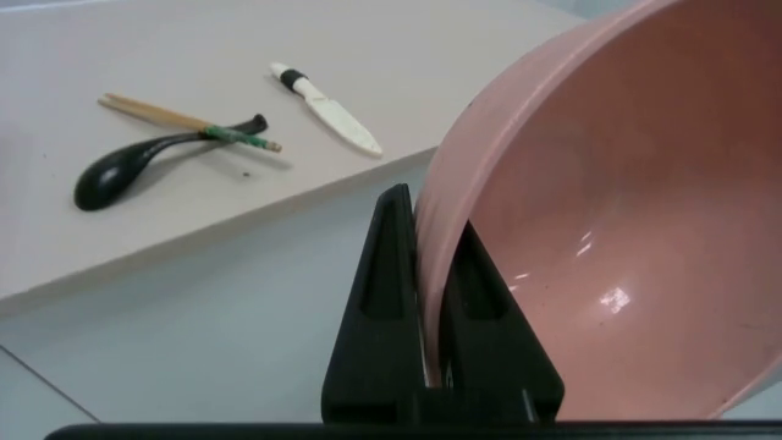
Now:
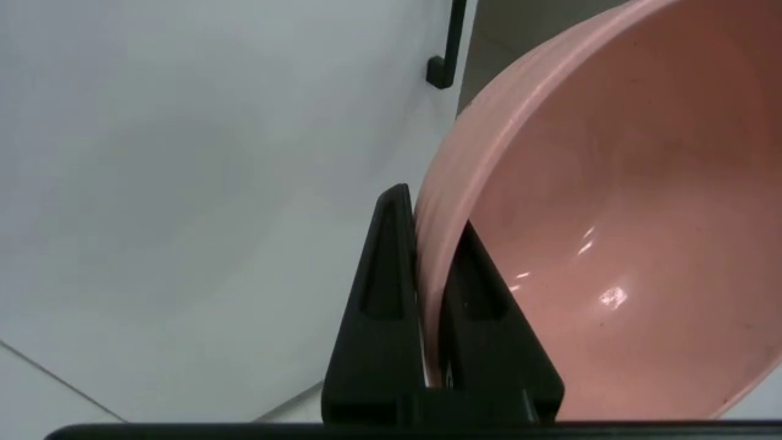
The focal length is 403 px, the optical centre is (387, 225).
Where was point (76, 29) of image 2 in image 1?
[217, 303]
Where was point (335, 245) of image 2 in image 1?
hidden
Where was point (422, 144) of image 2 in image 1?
hidden
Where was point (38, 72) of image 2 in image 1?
[195, 324]
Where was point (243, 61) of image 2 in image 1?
[299, 289]
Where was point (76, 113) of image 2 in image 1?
[208, 335]
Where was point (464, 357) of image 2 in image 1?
on the gripper
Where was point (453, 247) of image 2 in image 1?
on the gripper
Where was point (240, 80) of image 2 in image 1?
[296, 297]
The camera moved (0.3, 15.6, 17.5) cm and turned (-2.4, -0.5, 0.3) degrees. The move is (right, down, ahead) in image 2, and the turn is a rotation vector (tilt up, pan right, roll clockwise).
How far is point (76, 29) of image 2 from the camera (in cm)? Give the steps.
In image 1: (217, 303)
Lens distortion: small
With the camera's turn undone = (217, 303) rotated by (2.4, 0.5, -0.3) degrees = (223, 286)
Shift in y = 286 - 29 = 257 px
Pixels from centre = 286 - 225 = 61 px
Depth = (focal length * move down - pixels from centre * move ahead) / shift = (403 * 15.6 - 61 * 17.5) / 257 = (6286.8 - 1067.5) / 257 = 5219.3 / 257 = 20.3 cm
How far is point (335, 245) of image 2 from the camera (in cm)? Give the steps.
In image 1: hidden, so can't triangulate
Depth by eye ~ 42.9 cm
